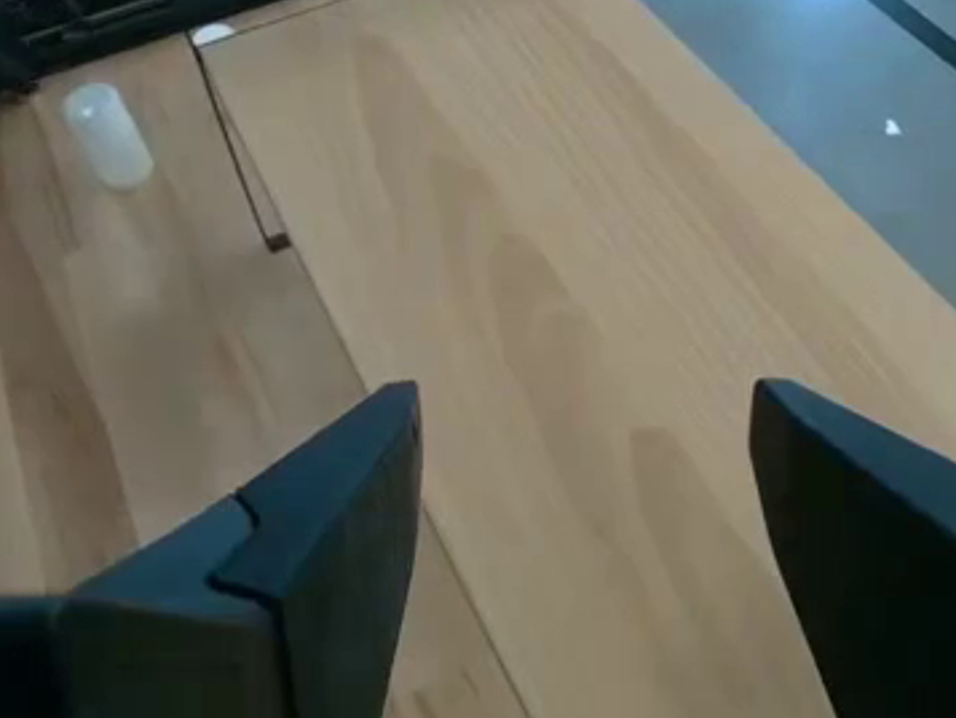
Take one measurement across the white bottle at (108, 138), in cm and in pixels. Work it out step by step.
Actual span ≈ 6.6 cm
Endpoints: (82, 86), (133, 187)
Apparent span = √((133 − 82)² + (187 − 86)²) = 113 px
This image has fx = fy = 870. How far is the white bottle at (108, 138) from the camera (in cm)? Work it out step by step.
Depth = focal length × actual span / apparent span = 870 × 6.6 / 113 = 50.8 cm
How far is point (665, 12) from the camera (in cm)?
196.0
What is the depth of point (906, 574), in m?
0.072
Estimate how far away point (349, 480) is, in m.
0.076
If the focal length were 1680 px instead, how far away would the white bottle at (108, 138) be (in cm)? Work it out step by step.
Depth = focal length × actual span / apparent span = 1680 × 6.6 / 113 = 98.1 cm
